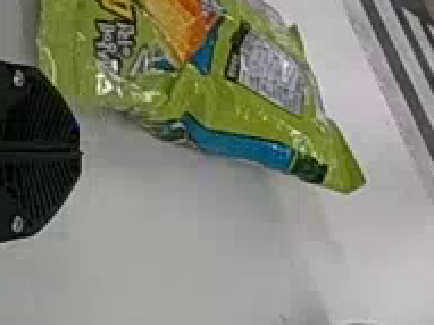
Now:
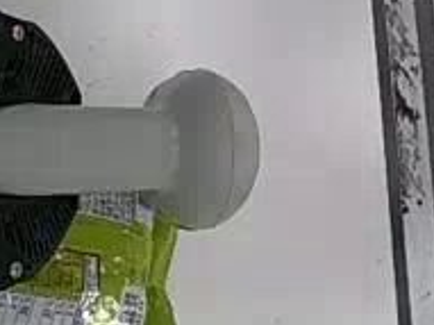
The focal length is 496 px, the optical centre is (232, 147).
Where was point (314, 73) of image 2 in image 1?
out of view
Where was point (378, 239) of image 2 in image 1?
[385, 113]
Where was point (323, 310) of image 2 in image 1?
[370, 162]
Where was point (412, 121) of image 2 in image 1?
hidden
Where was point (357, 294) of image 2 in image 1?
[388, 153]
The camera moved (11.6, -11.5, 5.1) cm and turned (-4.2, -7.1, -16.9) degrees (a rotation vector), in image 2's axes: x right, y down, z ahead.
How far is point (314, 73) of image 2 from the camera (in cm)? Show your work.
Same point in image 1: out of view, so can't triangulate
Estimated depth: about 48.7 cm
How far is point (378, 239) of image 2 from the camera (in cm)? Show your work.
Same point in image 1: (385, 113)
Lens distortion: small
Without the rotation = (385, 113) rotated by (4.2, 7.1, 16.9) degrees = (464, 132)
Parallax in y = 132 - 239 = -107 px
Pixels from centre = 132 - 147 = -15 px
Depth = (focal length * move down - pixels from centre * move ahead) / parallax = (496 * (-11.5) - (-15) * 5.1) / (-107) = (-5704 - (-76.5)) / (-107) = -5627.5 / (-107) = 52.6 cm
